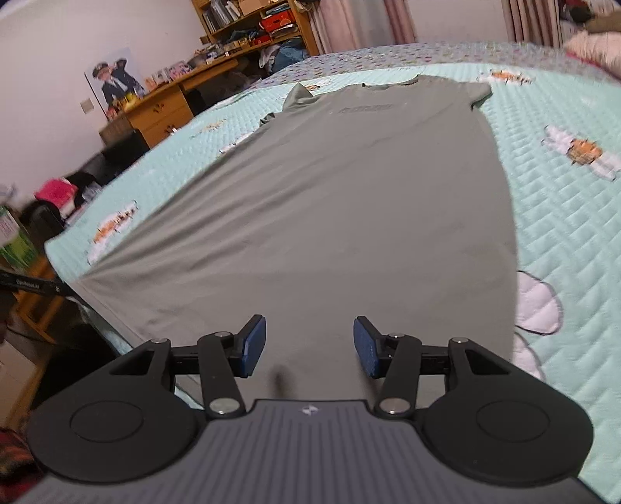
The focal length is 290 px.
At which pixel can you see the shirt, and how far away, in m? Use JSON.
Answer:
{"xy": [349, 202], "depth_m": 0.280}

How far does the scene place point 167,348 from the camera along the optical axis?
8.2cm

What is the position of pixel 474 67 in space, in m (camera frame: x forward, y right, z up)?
(0.585, 0.447, 0.512)

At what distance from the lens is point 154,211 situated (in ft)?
1.426

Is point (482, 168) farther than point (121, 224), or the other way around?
point (121, 224)

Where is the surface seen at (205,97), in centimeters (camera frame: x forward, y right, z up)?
(187.3, -81.0, 118.3)

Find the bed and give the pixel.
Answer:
(563, 216)

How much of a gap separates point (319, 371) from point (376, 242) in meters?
0.113

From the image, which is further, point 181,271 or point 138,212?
point 138,212

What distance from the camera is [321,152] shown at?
0.381m

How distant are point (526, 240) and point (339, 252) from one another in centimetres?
15.6

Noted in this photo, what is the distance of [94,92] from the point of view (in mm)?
1397

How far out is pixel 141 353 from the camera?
7.6 cm

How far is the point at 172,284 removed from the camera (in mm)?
276

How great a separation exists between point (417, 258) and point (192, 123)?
3.544 ft

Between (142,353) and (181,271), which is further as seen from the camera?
(181,271)

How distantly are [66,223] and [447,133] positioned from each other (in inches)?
67.55

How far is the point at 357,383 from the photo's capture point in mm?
157

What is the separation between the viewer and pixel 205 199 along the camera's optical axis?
39.2cm
